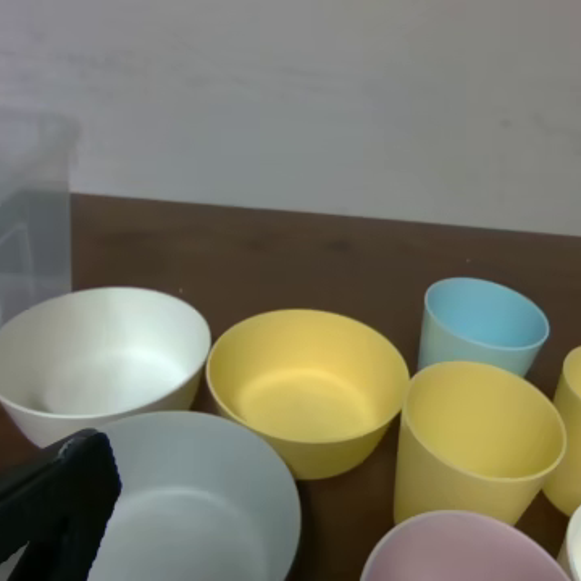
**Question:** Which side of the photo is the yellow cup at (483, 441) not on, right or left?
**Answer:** Left

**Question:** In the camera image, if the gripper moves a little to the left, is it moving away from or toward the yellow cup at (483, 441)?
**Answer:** Away from

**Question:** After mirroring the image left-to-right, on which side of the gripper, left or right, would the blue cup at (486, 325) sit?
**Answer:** Left

